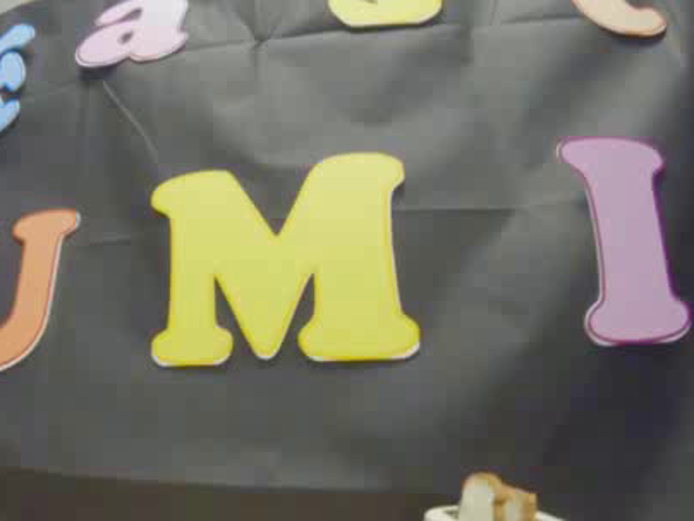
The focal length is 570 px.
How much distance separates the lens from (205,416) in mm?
674

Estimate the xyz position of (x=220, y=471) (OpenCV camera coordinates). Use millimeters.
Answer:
(-152, 294, 642)

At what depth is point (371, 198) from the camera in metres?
0.761

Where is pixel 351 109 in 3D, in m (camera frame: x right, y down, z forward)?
(0.018, -0.261, 0.834)

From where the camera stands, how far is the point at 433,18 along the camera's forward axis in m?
0.884

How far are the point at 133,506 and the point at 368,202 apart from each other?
1.823 ft

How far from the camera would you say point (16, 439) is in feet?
2.205

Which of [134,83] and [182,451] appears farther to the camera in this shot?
[134,83]

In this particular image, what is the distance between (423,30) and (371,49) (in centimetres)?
10.0

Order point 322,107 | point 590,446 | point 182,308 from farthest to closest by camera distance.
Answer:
point 322,107 → point 182,308 → point 590,446

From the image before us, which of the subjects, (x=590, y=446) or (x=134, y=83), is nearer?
(x=590, y=446)

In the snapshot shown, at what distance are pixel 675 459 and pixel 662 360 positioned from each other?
0.142 metres

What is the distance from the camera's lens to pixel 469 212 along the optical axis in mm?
735

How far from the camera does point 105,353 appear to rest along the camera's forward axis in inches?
28.45

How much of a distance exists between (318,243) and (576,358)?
1.187 feet

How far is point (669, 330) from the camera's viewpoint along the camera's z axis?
0.636 meters

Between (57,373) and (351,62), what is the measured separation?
706 millimetres

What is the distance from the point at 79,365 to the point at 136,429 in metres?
0.141

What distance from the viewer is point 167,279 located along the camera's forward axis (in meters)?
0.761

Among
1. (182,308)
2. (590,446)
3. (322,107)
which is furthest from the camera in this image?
(322,107)

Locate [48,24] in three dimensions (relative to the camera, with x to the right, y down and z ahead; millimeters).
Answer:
(-589, -657, 1057)

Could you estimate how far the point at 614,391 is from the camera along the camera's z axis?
635 mm
